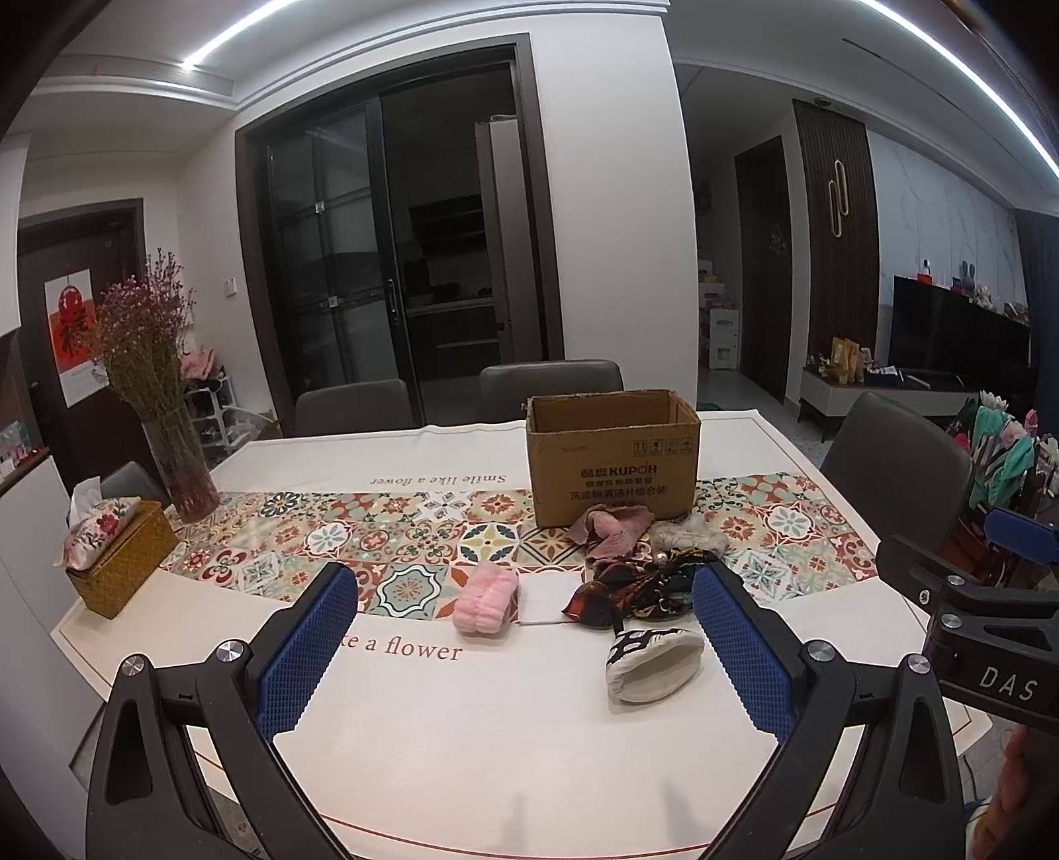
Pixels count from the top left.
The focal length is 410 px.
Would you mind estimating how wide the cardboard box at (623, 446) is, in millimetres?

230 millimetres.

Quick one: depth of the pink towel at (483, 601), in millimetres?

418 millimetres.

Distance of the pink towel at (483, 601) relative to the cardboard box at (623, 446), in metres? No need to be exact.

0.26 metres.

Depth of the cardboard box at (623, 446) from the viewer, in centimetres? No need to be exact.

52 centimetres.

